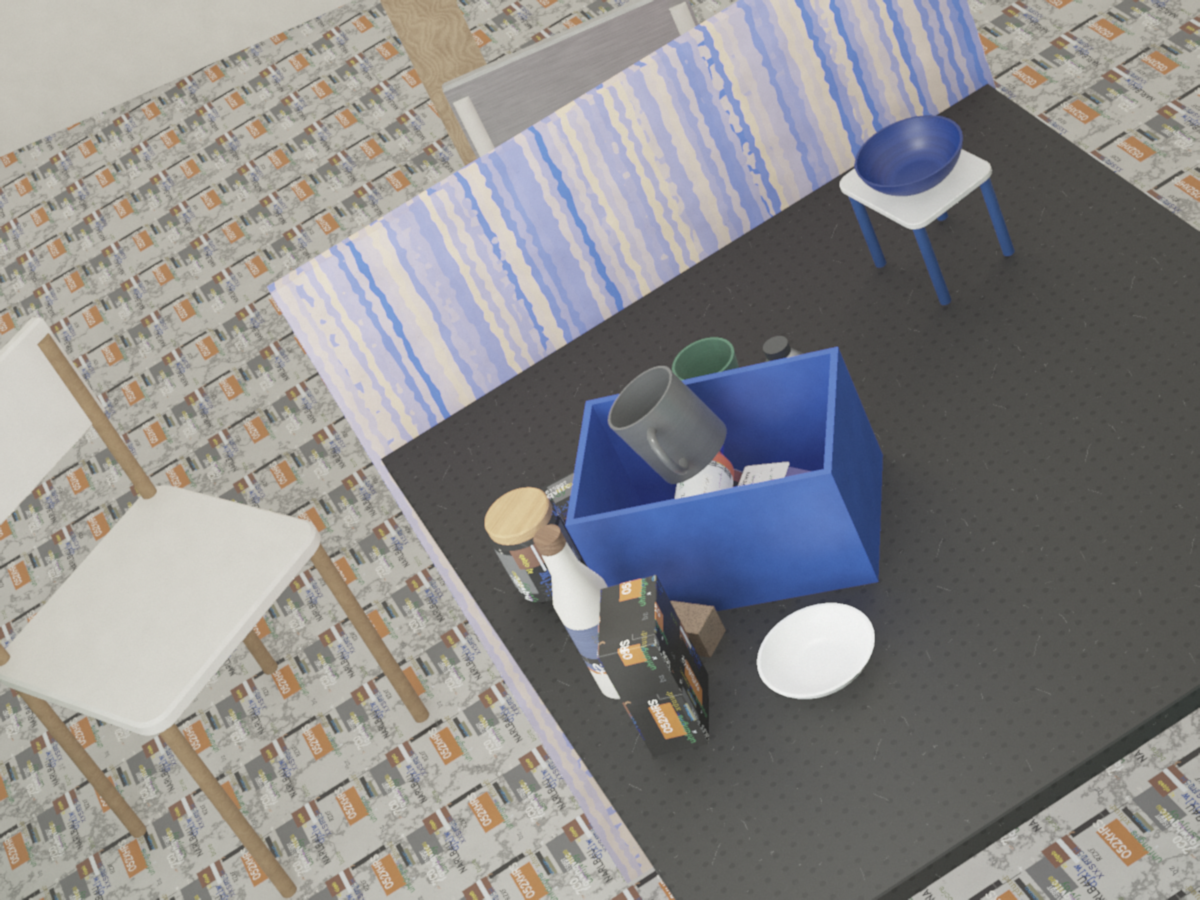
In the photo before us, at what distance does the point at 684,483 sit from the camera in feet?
8.728

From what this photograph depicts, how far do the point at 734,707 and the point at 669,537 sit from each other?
7.71 inches

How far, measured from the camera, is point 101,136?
19.995ft

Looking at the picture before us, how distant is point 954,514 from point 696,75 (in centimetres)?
71.0

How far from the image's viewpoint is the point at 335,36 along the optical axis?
19.729 ft

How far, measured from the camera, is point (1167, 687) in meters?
2.368

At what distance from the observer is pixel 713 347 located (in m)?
2.866

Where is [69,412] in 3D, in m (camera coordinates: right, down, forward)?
(-0.861, -0.061, 3.919)

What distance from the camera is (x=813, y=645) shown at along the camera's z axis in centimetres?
258.1

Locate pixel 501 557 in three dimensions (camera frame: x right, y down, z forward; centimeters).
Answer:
(-11.3, 12.3, 276.0)

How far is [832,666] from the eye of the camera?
2.549 metres

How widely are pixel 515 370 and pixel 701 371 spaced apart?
34.1cm

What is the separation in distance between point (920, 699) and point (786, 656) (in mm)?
169

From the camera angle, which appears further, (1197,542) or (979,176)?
(979,176)

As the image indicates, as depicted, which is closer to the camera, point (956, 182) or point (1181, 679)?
point (1181, 679)

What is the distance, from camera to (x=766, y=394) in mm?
2707

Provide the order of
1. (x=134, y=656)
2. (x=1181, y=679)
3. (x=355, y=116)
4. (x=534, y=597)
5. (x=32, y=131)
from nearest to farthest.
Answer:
(x=1181, y=679)
(x=534, y=597)
(x=134, y=656)
(x=355, y=116)
(x=32, y=131)
